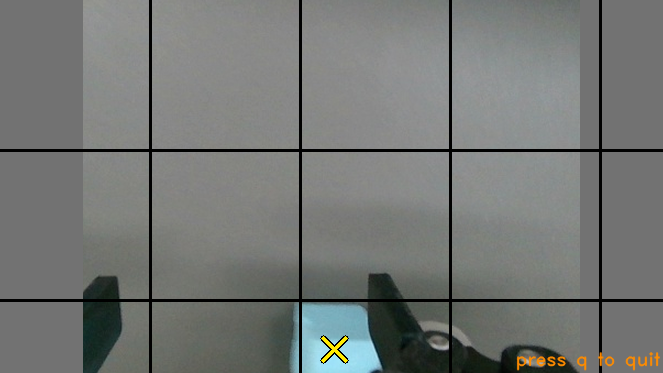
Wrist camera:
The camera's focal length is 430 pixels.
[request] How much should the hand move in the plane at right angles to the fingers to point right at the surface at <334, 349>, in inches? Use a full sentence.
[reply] To center the surface at <334, 349> on the tool axis, the gripper moves 2.2 inches right and 4.1 inches down.
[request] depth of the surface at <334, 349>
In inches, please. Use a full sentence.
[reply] The estimated depth of the surface at <334, 349> from the camera is 12.4 inches.
